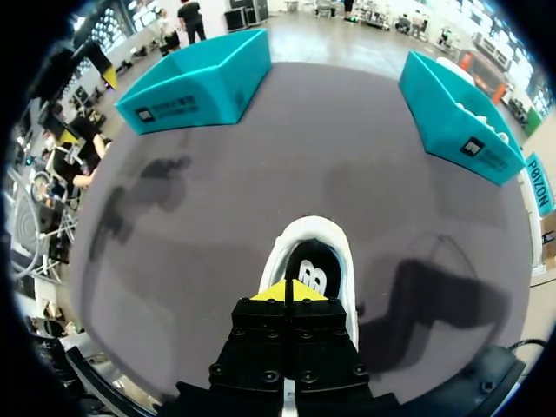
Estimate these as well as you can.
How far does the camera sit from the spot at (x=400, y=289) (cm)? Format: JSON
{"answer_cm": 21.9}
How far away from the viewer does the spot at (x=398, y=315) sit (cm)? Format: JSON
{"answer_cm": 20.5}
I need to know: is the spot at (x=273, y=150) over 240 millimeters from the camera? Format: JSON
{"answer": true}
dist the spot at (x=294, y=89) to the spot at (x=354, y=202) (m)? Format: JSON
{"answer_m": 0.320}
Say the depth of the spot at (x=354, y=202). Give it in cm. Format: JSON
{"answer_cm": 26.8}
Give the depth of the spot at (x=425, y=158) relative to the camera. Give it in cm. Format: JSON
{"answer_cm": 29.5}
